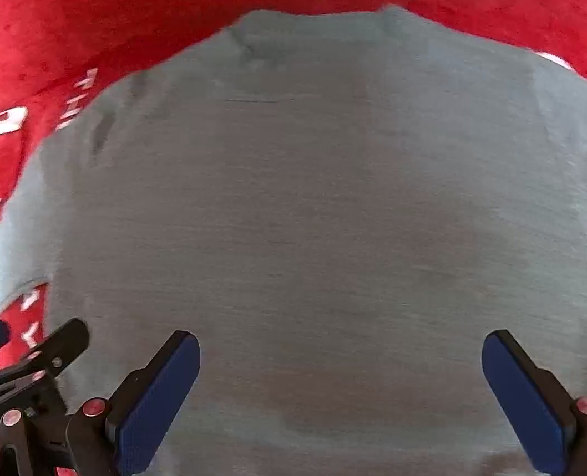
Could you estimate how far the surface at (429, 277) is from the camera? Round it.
Roughly 17 centimeters.
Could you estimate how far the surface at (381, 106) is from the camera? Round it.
Roughly 20 centimeters.
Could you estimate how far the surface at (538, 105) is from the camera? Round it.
Roughly 17 centimeters.
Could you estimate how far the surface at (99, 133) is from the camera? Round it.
Roughly 26 centimeters.
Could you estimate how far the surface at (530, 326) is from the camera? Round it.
Roughly 14 centimeters.
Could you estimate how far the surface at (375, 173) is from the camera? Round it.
Roughly 19 centimeters.
